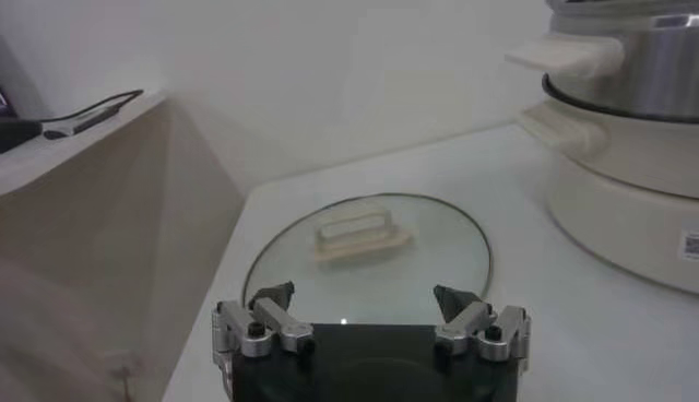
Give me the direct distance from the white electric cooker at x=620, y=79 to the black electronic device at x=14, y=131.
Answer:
59.5 cm
